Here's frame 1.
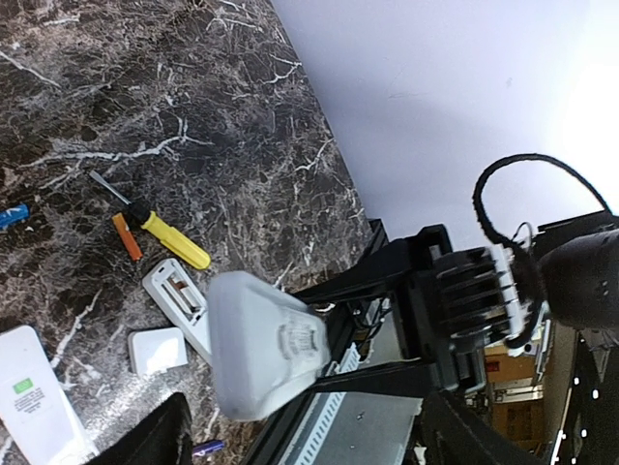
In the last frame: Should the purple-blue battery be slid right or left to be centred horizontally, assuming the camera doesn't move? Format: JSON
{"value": "right"}

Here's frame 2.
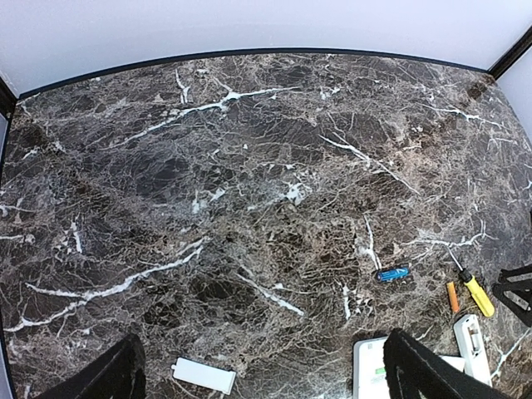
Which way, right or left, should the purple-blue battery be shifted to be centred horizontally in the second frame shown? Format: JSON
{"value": "left"}

